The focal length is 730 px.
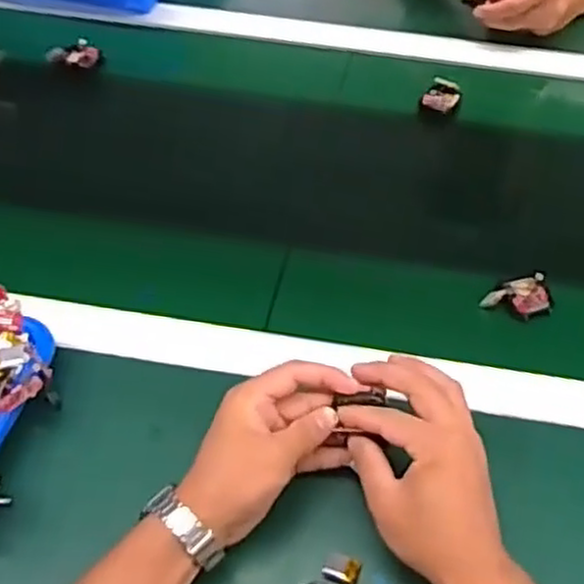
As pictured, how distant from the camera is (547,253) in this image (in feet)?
4.163

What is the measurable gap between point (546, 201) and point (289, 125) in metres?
0.597

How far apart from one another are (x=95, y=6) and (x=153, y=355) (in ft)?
1.530

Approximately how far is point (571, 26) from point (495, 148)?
0.327 m

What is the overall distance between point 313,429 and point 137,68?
51.8cm

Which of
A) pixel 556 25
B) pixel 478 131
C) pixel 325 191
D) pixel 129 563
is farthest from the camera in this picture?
pixel 478 131

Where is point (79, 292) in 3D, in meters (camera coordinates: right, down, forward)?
(-0.313, 0.003, 1.143)

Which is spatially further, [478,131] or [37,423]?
[478,131]

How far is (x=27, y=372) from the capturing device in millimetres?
539

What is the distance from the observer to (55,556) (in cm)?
54.2

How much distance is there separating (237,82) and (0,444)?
48.9 cm

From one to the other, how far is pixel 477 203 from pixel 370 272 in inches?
24.32

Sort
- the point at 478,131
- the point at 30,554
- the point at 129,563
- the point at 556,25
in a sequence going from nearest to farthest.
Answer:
the point at 129,563, the point at 30,554, the point at 556,25, the point at 478,131

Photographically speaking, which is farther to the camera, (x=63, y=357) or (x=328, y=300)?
(x=328, y=300)

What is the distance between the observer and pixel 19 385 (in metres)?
0.526

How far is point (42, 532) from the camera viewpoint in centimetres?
53.5

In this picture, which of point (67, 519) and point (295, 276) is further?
point (295, 276)

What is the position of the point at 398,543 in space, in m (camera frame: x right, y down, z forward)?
(0.061, 0.145, 0.411)

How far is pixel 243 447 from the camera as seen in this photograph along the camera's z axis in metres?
0.453

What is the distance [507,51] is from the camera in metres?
0.805

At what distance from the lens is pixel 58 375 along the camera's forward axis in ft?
1.827

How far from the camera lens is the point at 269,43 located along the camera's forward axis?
817mm

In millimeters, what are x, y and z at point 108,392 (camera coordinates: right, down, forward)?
(-137, 77, 573)
